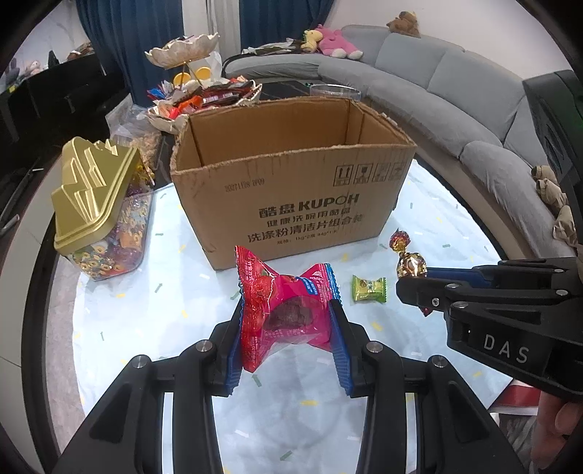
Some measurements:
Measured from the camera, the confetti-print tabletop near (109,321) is 22.3 cm away.
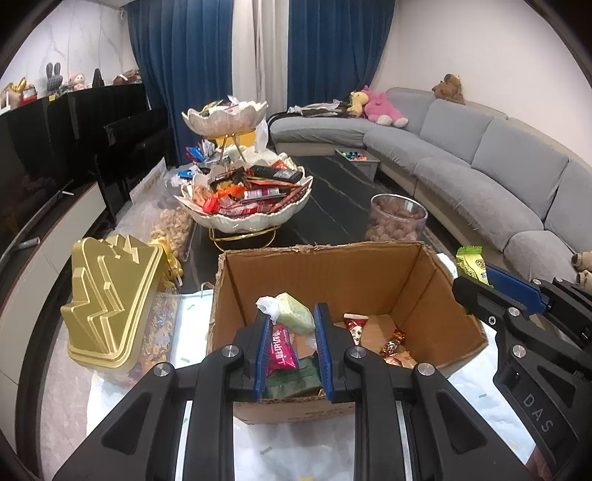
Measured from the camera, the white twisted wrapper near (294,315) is 10.9 cm away.
